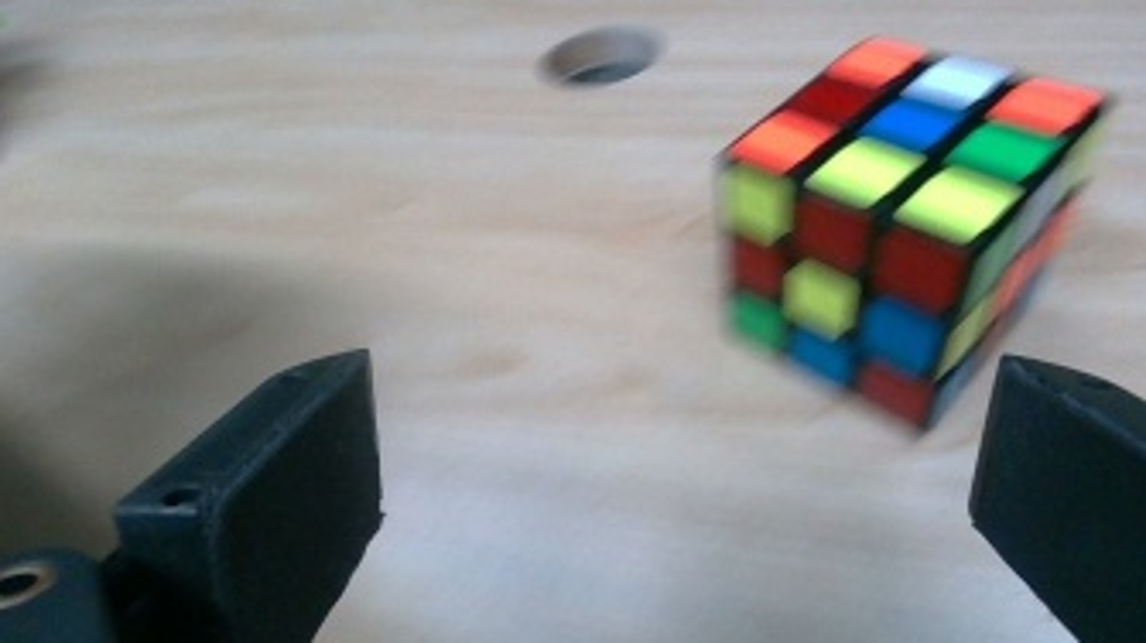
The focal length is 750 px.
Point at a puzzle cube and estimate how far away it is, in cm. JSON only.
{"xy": [901, 182], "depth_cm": 13.9}
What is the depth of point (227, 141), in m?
0.311
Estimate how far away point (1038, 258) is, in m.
0.165
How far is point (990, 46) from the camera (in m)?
0.265
